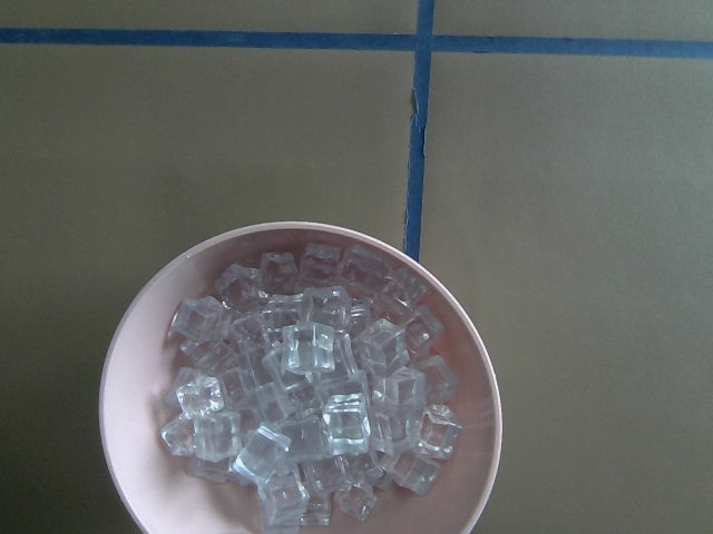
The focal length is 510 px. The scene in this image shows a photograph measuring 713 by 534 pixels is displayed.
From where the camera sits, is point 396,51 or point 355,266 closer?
point 355,266

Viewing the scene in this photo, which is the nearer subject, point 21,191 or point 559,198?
point 559,198

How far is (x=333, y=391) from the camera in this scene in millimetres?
289

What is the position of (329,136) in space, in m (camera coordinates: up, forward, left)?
(0.085, 0.338, 0.019)

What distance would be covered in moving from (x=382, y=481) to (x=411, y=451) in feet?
0.12

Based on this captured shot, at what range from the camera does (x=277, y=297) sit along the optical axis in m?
0.30

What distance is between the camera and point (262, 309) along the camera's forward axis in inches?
11.98

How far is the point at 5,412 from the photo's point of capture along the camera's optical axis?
374mm

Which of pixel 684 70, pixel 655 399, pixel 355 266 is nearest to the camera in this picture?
pixel 355 266

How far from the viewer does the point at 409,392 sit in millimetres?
286

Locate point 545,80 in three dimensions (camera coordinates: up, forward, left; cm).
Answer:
(11.7, 32.5, -11.8)

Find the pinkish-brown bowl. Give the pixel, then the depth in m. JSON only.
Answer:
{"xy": [124, 366], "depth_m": 0.272}

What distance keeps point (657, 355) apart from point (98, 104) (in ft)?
1.34

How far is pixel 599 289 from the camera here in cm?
33.5

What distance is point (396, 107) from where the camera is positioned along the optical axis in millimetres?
333

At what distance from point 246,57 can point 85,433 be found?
28.8 centimetres

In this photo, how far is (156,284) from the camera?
0.835 feet

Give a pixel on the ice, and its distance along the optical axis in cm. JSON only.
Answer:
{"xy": [347, 425], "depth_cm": 27.5}

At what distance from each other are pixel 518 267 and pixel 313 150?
0.15 metres
